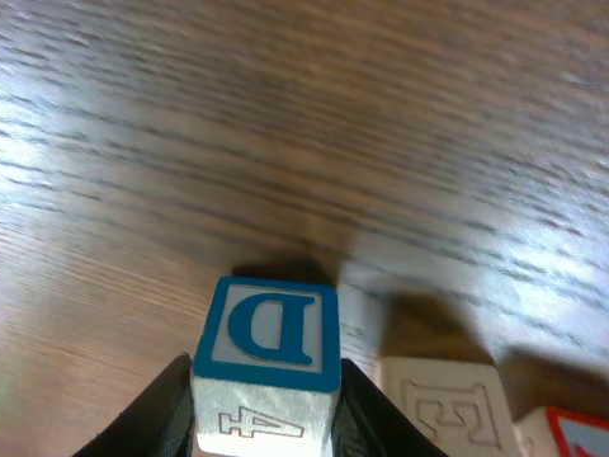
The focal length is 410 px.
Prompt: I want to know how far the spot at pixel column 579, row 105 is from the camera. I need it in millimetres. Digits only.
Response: 71

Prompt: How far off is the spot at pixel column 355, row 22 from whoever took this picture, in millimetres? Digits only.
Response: 65

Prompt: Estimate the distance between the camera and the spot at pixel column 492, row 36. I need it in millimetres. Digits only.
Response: 65

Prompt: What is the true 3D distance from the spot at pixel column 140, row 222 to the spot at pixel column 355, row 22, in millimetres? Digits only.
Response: 64

